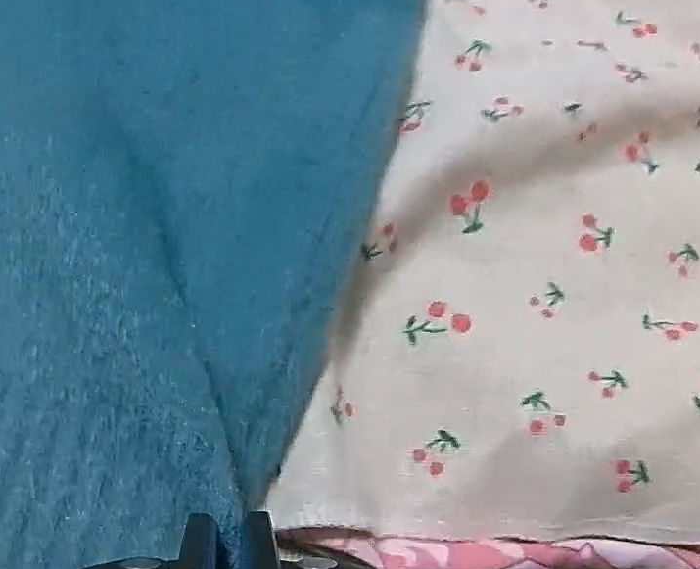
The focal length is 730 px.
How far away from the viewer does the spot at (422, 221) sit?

About 219 millimeters

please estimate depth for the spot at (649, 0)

About 287 millimeters

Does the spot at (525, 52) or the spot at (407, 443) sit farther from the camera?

The spot at (525, 52)

